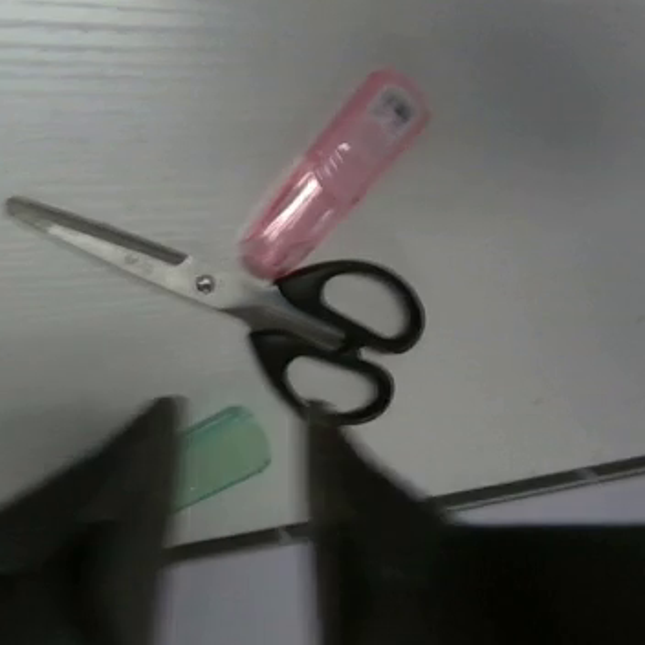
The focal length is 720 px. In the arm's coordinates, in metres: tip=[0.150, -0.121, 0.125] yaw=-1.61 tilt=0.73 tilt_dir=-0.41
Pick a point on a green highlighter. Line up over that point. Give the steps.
Green highlighter: pixel (224, 446)
Going straight down, the gripper lands at: (151, 313)
Gap right in the picture ≈ 0.024 m
Gap up in the picture ≈ -0.050 m
Picture right, in the arm's axes = (cos(yaw), sin(yaw)) = (cos(-1.61), sin(-1.61)) = (-0.039, -0.999)
Picture up, in the arm's axes = (-sin(yaw), cos(yaw)) = (0.999, -0.039)
Move = gap right * picture right + gap up * picture up = 0.024 * (-0.039, -0.999) + (-0.050) * (0.999, -0.039) = (-0.051, -0.022) m
Target = tip + move = (0.150, -0.121) + (-0.051, -0.022) = (0.099, -0.143) m
Length of the move = sqrt((-0.051)^2 + (-0.022)^2) = 0.056 m
Lined up before moving (within 0.02 m)? 0.056 >= 0.02, so no
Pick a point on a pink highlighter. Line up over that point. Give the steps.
Pink highlighter: pixel (382, 116)
Going straight down, the gripper lands at: (151, 313)
Gap right in the picture ≈ 0.080 m
Gap up in the picture ≈ 0.068 m
Picture right, in the arm's axes = (cos(yaw), sin(yaw)) = (cos(-1.61), sin(-1.61)) = (-0.039, -0.999)
Picture up, in the arm's axes = (-sin(yaw), cos(yaw)) = (0.999, -0.039)
Move = gap right * picture right + gap up * picture up = 0.080 * (-0.039, -0.999) + 0.068 * (0.999, -0.039) = (0.065, -0.083) m
Target = tip + move = (0.150, -0.121) + (0.065, -0.083) = (0.215, -0.204) m
Length of the move = sqrt(0.065^2 + (-0.083)^2) = 0.105 m
Lined up before moving (within 0.02 m)? 0.105 >= 0.02, so no
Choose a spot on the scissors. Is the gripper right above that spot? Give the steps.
Scissors: pixel (292, 325)
Going straight down, the gripper lands at: (151, 313)
Gap right in the picture ≈ 0.051 m
Gap up in the picture ≈ -0.007 m
Picture right, in the arm's axes = (cos(yaw), sin(yaw)) = (cos(-1.61), sin(-1.61)) = (-0.039, -0.999)
Picture up, in the arm's axes = (-sin(yaw), cos(yaw)) = (0.999, -0.039)
Move = gap right * picture right + gap up * picture up = 0.051 * (-0.039, -0.999) + (-0.007) * (0.999, -0.039) = (-0.009, -0.051) m
Target = tip + move = (0.150, -0.121) + (-0.009, -0.051) = (0.141, -0.172) m
Length of the move = sqrt((-0.009)^2 + (-0.051)^2) = 0.052 m
Lined up (within 0.02 m)? 0.052 >= 0.02, so no
